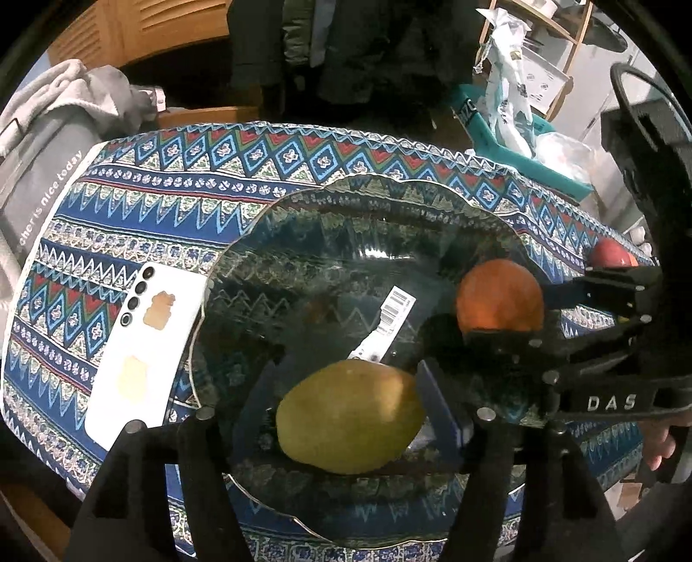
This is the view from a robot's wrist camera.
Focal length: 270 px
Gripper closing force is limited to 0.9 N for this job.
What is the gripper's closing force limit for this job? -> The closing force limit is 0.9 N.
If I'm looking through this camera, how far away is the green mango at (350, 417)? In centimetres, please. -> Close to 11.0 cm.
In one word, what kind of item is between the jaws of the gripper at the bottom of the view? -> Fruit
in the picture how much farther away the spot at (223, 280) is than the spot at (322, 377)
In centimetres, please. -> 5.7 cm behind.
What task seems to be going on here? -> Grippers seem to be picking up or placing fruit in a glass bowl.
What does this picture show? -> A black gripper reaches over a yellow-green mango in a dark glass bowl on a blue patterned tablecloth, with a white phone to the left and another gripper near an orange round fruit on the right.
